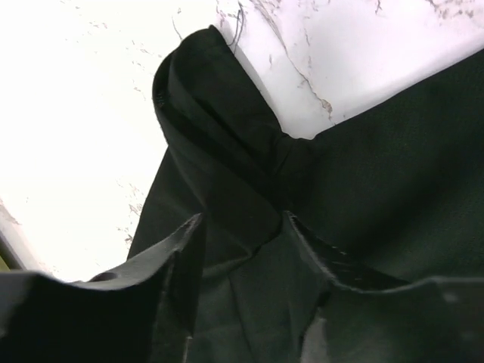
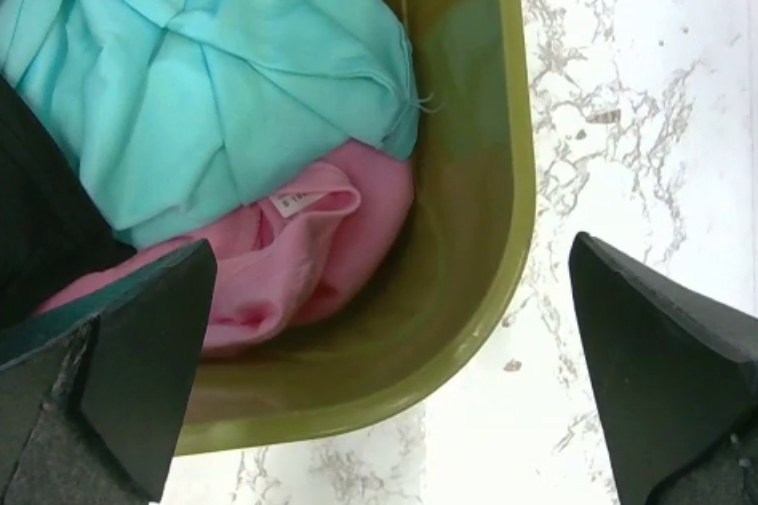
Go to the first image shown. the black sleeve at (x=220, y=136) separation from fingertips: 1.7 inches.
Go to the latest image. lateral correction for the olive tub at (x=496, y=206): Right.
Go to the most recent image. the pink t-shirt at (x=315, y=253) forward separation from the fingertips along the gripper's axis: 2.5 inches.
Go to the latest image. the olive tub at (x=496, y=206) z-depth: 8.6 inches.
